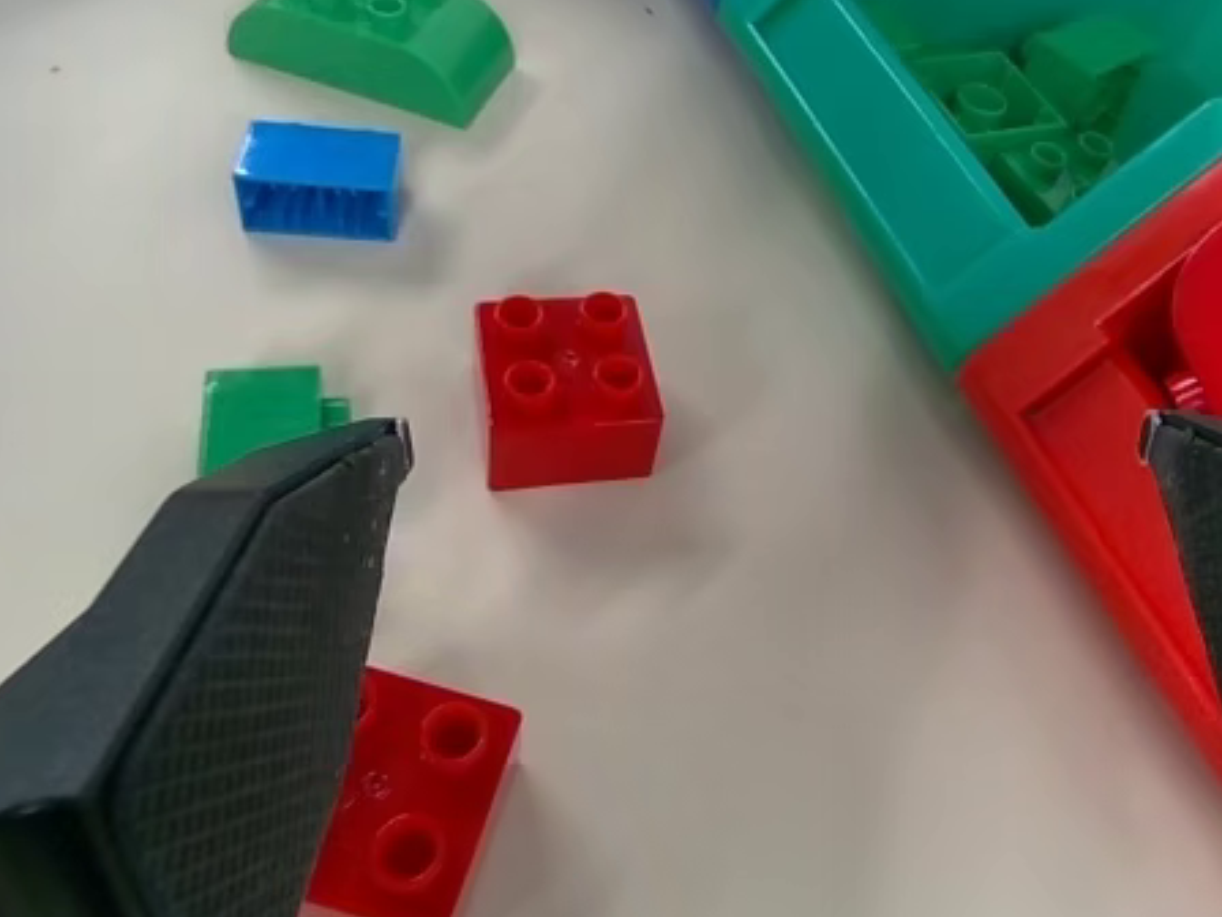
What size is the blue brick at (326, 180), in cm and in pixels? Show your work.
Actual size ~ 3.2 cm
Edges: (235, 174), (395, 186)
Size in the image = sqrt((395 - 235)**2 + (186 - 174)**2) = 160 px
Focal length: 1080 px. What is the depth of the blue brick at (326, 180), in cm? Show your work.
Depth = focal length * actual size / size in the image = 1080 * 3.2 / 160 = 21.6 cm
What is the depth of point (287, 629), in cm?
7.4
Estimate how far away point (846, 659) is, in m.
0.191
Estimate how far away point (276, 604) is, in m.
0.073
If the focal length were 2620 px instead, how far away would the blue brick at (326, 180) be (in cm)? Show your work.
Depth = focal length * actual size / size in the image = 2620 * 3.2 / 160 = 52.4 cm
